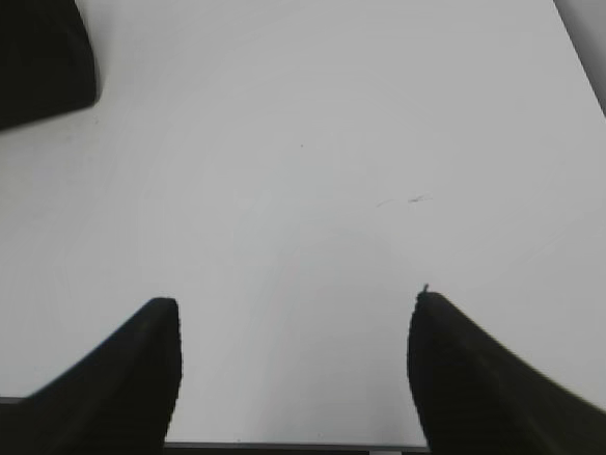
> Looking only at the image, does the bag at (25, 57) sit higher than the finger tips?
Yes.
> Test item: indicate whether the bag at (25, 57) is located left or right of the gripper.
Left.
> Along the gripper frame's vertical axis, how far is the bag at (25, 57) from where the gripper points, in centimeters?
4.0 centimetres up.
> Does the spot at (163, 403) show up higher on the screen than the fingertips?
No.
